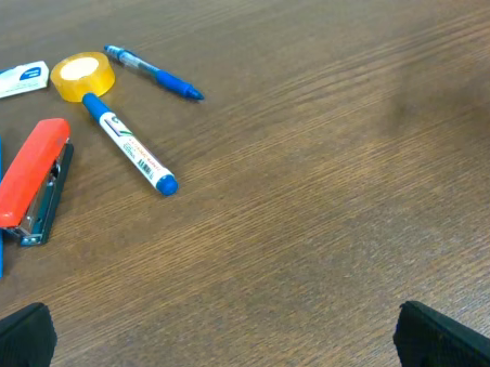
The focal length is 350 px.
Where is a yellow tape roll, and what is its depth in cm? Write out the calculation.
Pixel: (82, 75)
Edge pixels: (55, 86), (111, 67)
Span in pixels = sqrt((111 - 55)**2 + (86 - 67)**2) = 59 px
True span ~ 5.3 cm
Depth = focal length * true span / span in pixels = 350 * 5.3 / 59 = 31.4 cm
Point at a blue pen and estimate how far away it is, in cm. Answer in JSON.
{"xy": [124, 55], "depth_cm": 35.1}
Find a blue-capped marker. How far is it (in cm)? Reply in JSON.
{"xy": [159, 177], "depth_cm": 24.9}
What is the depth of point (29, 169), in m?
0.238
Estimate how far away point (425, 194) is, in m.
0.235
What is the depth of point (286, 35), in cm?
35.6
